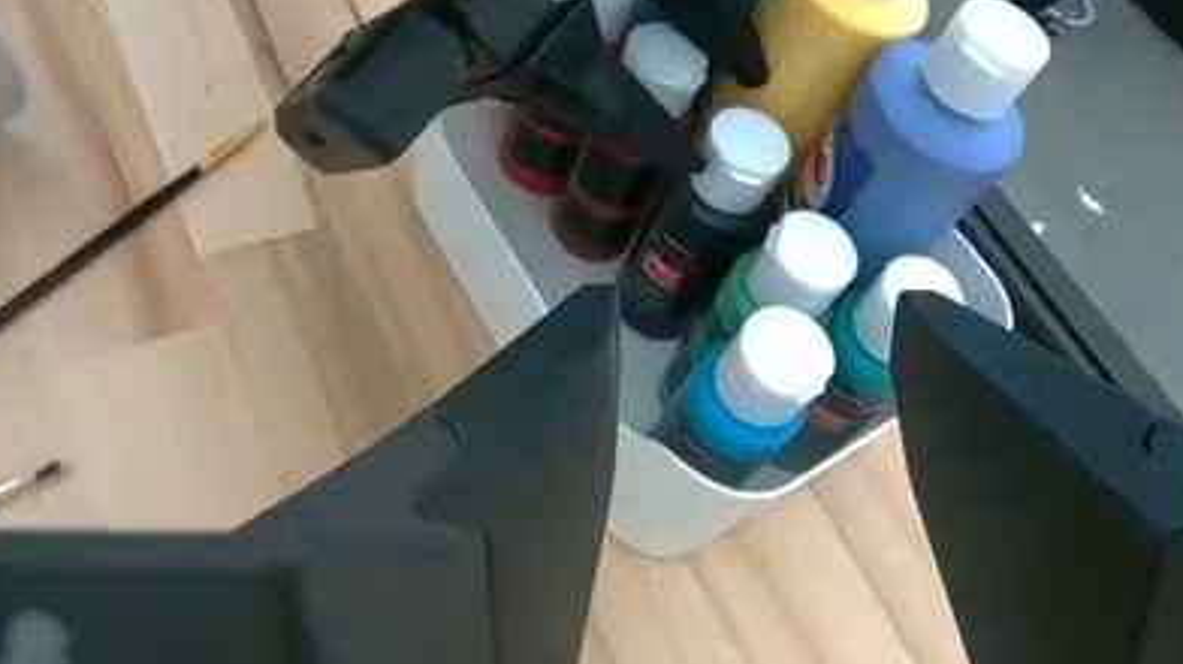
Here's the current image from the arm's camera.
need width of the blue paint bottle located at (x=918, y=149)
Round it. Say it as you would aloud.

Five centimetres

How far does the blue paint bottle located at (x=918, y=149) extend at its longest? Round it. Say it as you would aloud.

Eight centimetres

